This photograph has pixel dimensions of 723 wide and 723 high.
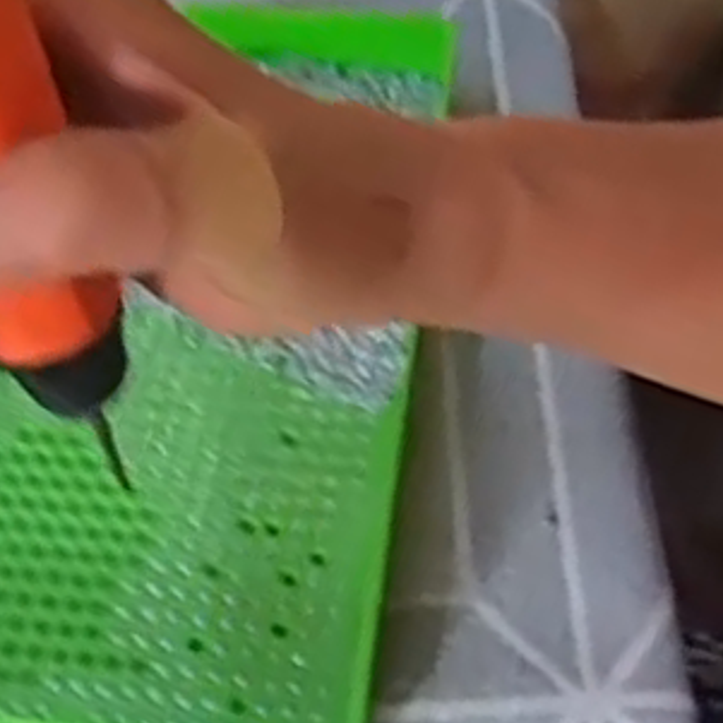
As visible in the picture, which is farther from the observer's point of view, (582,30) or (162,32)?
(582,30)

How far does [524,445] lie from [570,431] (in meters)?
0.014

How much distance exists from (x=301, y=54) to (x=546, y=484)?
0.167 meters

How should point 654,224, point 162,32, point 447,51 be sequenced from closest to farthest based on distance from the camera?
point 162,32 < point 654,224 < point 447,51

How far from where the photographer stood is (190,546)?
0.372m

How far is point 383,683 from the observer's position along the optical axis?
35.9 centimetres

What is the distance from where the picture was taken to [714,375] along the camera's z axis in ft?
1.143

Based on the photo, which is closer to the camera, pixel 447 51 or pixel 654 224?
pixel 654 224

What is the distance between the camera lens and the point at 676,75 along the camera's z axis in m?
0.626

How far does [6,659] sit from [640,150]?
20.7 cm

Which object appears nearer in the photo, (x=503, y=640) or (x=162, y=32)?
(x=162, y=32)

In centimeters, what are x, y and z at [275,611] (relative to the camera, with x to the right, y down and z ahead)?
(-2.3, 6.5, 36.1)

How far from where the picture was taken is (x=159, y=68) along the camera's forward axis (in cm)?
22.6

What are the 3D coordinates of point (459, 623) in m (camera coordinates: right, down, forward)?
(0.026, 0.070, 0.369)

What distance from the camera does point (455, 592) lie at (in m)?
0.374

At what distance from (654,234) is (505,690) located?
0.128m

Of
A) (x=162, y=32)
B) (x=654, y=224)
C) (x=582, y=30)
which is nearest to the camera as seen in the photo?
(x=162, y=32)

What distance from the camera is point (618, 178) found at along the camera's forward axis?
11.62 inches

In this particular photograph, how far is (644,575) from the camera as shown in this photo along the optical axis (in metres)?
0.369

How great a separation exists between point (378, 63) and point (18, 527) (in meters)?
0.191

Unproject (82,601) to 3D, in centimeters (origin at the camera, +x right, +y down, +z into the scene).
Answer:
(-7.4, 6.4, 36.5)

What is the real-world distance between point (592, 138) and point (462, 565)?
5.18 inches

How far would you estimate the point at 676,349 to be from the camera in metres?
0.337
